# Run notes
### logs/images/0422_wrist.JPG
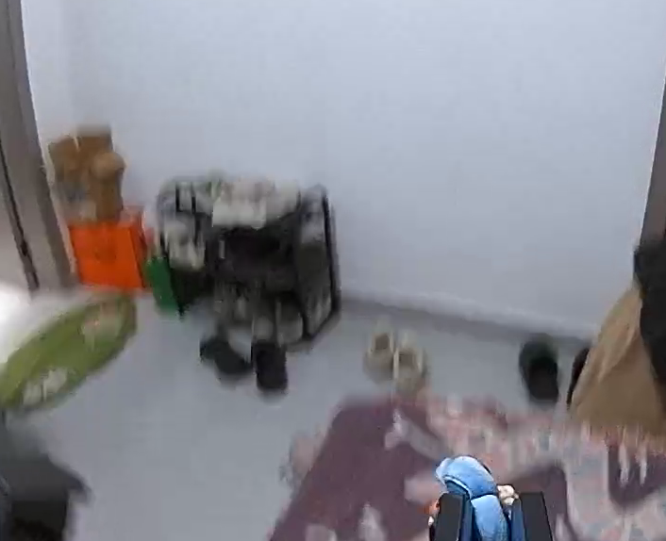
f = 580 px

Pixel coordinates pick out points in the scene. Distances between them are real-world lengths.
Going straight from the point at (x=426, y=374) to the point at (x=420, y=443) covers 1.2 m.
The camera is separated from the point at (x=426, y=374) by 1.8 m.
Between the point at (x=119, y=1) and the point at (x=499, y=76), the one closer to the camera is the point at (x=499, y=76).
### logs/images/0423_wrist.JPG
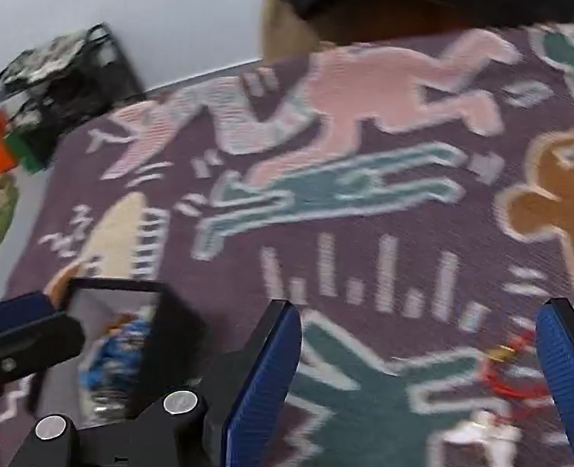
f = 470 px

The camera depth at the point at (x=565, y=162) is 0.3 m.
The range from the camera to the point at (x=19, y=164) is 2.2 m.
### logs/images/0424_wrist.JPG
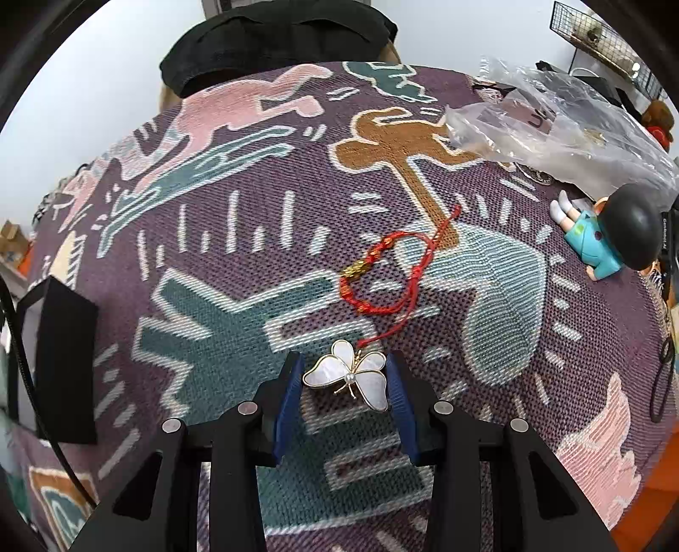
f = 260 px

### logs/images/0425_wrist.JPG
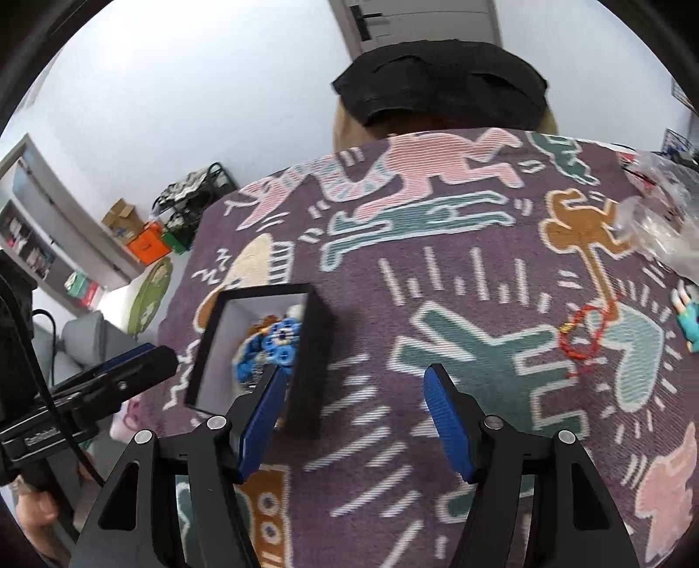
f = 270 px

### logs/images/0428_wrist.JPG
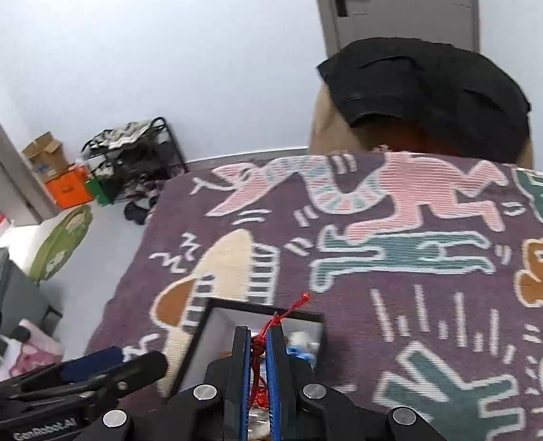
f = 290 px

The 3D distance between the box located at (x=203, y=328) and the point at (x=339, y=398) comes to 0.2 m.
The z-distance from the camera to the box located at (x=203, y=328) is 0.2 m.
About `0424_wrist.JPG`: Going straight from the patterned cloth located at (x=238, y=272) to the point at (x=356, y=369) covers 0.1 m.
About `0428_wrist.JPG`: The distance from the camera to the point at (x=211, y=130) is 1.7 m.
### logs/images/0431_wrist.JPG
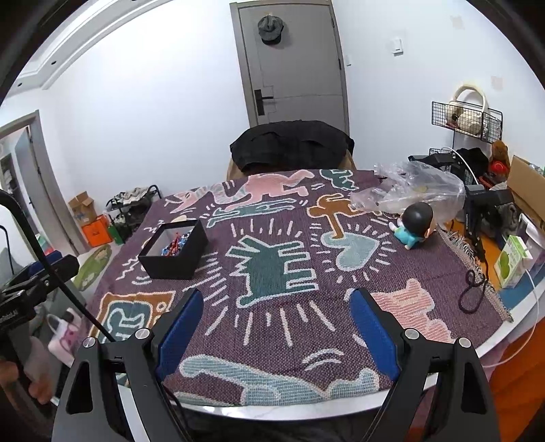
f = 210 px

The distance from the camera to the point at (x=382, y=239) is 0.4 m.
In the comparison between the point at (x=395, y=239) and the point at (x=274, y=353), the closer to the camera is the point at (x=274, y=353).
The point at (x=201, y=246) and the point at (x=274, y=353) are 0.3 m apart.
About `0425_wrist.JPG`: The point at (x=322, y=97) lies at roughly 1.2 m from the camera.
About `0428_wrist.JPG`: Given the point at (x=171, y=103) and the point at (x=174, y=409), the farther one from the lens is the point at (x=171, y=103).
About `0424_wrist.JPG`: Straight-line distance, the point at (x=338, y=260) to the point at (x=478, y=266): 0.1 m.
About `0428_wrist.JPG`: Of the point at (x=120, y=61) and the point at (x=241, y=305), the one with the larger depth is the point at (x=120, y=61).
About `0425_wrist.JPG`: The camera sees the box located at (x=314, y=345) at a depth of 0.2 m.
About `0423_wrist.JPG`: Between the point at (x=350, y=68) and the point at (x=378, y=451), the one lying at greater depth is the point at (x=350, y=68).
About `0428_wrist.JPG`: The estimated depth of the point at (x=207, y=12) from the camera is 1.2 m.
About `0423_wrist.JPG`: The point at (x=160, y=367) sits 0.3 m from the camera.
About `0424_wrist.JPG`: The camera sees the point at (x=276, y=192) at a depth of 0.2 m.
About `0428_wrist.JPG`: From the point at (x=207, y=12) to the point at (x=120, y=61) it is 0.6 m.
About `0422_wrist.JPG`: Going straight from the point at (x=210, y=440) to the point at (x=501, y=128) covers 1.2 m.
